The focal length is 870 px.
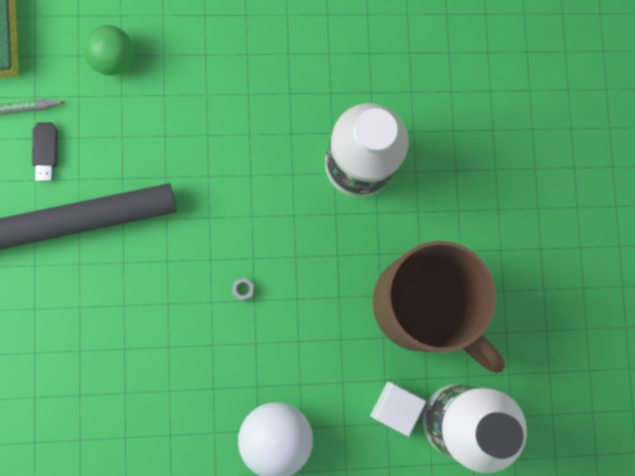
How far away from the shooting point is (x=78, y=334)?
27.65 inches

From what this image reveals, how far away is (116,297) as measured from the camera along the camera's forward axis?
708 mm

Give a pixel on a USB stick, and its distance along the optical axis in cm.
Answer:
(45, 150), 71.1 cm

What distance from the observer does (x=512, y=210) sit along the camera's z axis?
0.735 metres

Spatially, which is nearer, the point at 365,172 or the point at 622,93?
the point at 365,172

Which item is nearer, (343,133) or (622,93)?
(343,133)

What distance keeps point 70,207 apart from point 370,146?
0.245m

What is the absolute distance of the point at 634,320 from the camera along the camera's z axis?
2.391ft

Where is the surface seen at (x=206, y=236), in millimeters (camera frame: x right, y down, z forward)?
(-90, -1, 718)

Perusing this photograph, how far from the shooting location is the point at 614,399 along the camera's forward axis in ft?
2.360

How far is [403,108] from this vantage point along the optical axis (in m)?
0.741

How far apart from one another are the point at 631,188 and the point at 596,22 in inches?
5.95

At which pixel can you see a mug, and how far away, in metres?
[439,301], 0.717 metres

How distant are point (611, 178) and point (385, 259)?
21.0 centimetres

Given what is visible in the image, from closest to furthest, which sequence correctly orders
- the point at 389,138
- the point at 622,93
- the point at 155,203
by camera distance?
1. the point at 389,138
2. the point at 155,203
3. the point at 622,93

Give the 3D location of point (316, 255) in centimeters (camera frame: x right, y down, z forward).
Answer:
(-0.1, 1.4, 72.1)

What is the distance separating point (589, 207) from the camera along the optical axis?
2.425 ft

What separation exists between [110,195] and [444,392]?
306mm

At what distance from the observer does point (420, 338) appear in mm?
713

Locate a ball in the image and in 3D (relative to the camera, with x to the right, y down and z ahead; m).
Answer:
[275, 439], at (-0.031, 0.148, 0.645)

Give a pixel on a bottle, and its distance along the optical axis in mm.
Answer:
(475,426), 592 mm
